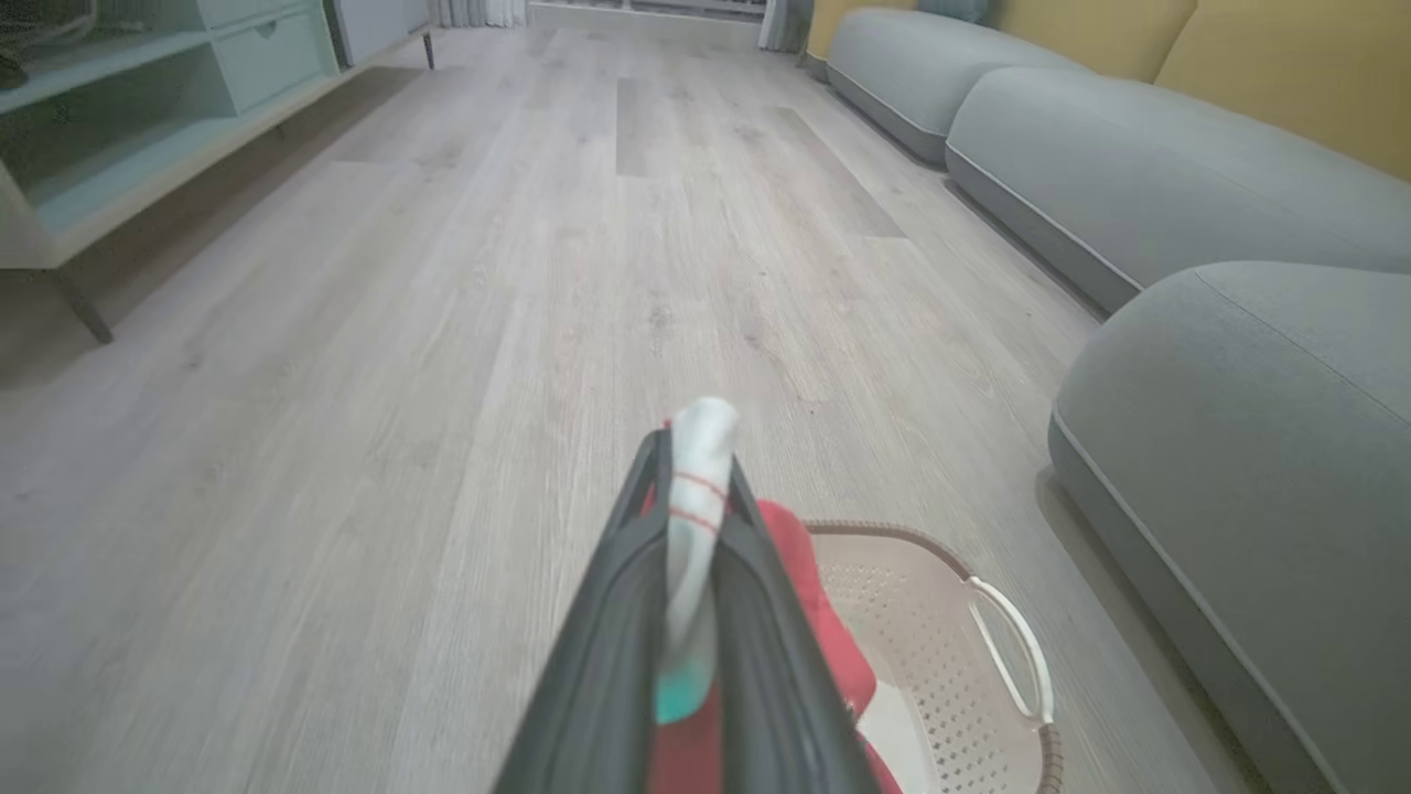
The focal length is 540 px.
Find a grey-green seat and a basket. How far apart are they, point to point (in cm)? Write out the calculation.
Grey-green seat: at (1231, 426), depth ~ 47.2 cm
Basket: at (962, 740), depth ~ 42.7 cm
Offset in the image plane ~ 37.3 cm
Depth offset = 47.2 - 42.7 = 4.5 cm
Distance = sqrt(offset in the image plane**2 + depth offset**2) = sqrt(37.3**2 + 4.5**2) = 37.6 cm
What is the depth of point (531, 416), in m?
0.777
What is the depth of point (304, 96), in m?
1.270
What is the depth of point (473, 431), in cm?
74.8
